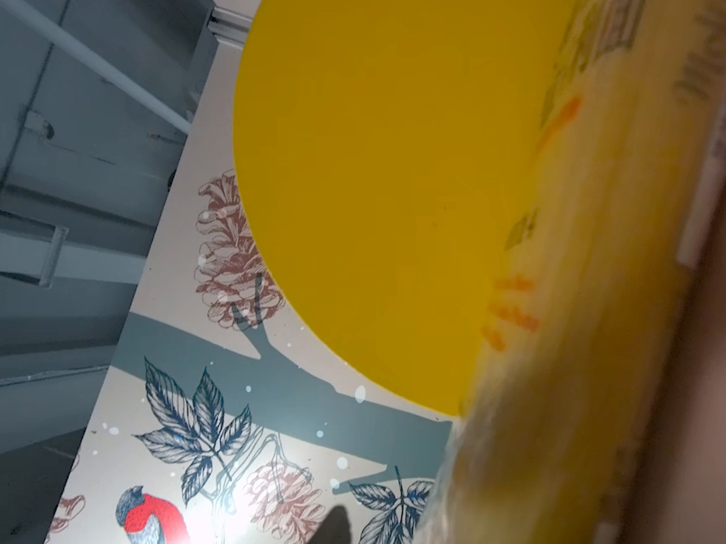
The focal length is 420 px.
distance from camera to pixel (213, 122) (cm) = 77.3
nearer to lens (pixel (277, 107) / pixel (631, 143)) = pixel (631, 143)
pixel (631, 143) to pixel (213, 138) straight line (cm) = 78.2
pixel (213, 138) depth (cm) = 77.0
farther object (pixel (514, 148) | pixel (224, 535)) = pixel (224, 535)
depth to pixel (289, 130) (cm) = 15.8
